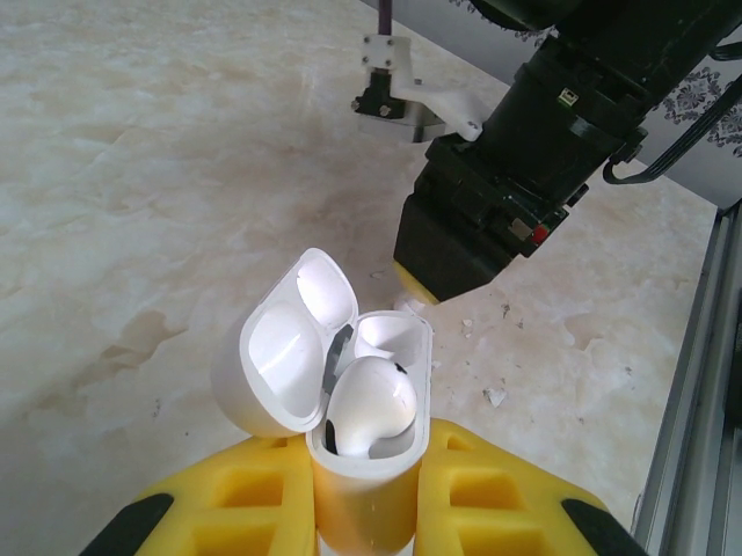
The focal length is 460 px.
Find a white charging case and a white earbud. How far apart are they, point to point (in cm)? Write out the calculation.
White charging case: at (271, 385), depth ≈ 7.6 cm
White earbud: at (372, 405), depth ≈ 7.4 cm
Difference across the image ≈ 1.7 cm
Depth difference = 7.6 − 7.4 = 0.2 cm
Distance = √(difference across the image² + depth difference²) = √(1.7² + 0.2²) = 1.7 cm
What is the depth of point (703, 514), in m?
0.28
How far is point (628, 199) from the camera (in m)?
0.51
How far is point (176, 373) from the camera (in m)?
0.25
